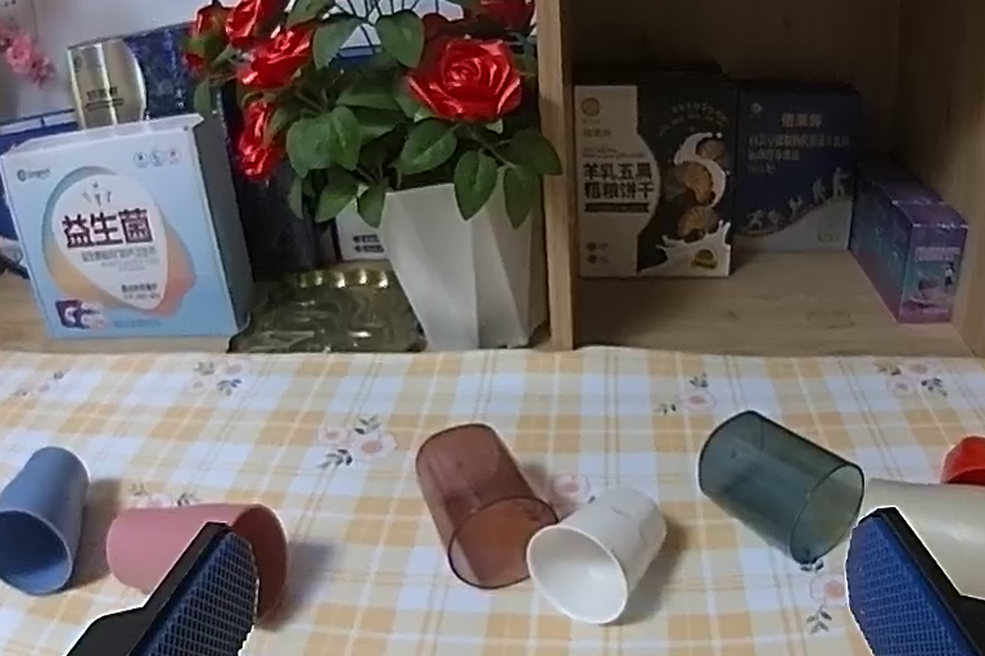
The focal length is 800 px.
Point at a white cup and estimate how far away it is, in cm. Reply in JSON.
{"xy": [590, 560], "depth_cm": 44.1}
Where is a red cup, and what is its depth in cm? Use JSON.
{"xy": [975, 462], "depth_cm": 46.4}
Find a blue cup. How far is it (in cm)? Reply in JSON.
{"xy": [18, 514], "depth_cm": 42.2}
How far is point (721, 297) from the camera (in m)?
0.840
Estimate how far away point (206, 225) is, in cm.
76.0
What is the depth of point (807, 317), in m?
0.795
